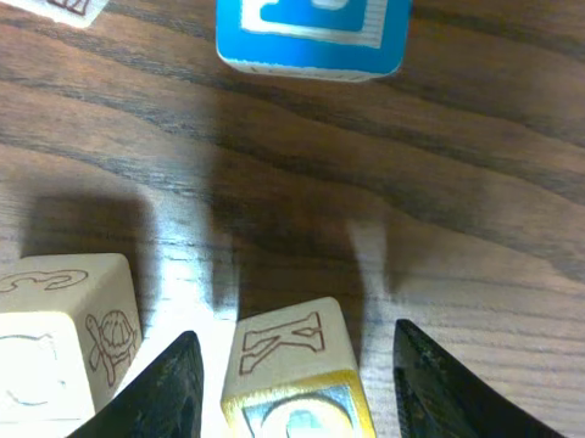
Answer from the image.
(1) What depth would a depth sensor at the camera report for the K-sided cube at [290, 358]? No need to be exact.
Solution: 3 inches
